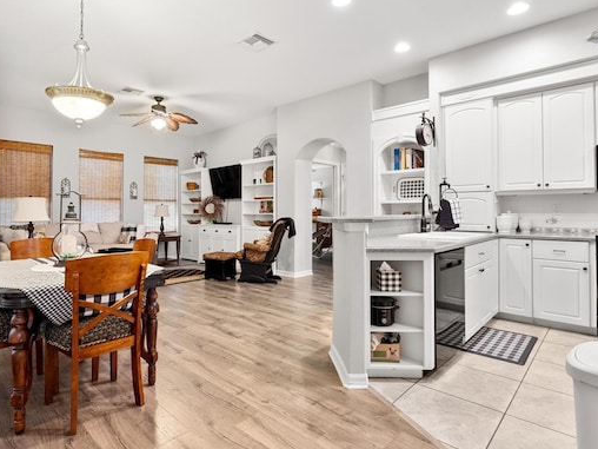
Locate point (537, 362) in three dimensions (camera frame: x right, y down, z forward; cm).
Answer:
(183, 107, 290)

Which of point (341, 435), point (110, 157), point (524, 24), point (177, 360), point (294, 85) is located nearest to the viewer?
point (341, 435)

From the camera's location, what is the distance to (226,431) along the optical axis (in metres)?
1.81

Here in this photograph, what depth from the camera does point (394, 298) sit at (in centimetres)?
260

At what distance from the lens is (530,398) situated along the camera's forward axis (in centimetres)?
230

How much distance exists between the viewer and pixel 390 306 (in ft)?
8.18

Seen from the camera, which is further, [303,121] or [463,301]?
[303,121]

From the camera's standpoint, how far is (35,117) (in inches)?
253

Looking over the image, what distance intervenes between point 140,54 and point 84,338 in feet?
12.3

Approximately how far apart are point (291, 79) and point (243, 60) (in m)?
0.93

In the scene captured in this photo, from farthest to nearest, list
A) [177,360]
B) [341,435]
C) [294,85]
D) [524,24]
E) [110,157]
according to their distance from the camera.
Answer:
[110,157]
[294,85]
[524,24]
[177,360]
[341,435]

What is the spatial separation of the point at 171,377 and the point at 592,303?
3778mm

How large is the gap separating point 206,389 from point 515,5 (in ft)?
14.1

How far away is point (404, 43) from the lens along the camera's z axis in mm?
4264

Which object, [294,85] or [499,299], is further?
[294,85]

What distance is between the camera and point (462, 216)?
4381mm

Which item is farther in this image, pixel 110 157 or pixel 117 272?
pixel 110 157

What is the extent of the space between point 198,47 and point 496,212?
3978 mm

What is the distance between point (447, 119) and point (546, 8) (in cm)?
130

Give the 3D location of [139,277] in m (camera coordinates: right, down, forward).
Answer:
(-0.92, 0.30, 1.97)

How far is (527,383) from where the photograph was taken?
2.51 meters

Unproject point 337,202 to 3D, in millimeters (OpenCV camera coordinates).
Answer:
(858, -517, 8309)

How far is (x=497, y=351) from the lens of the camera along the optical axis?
310 cm
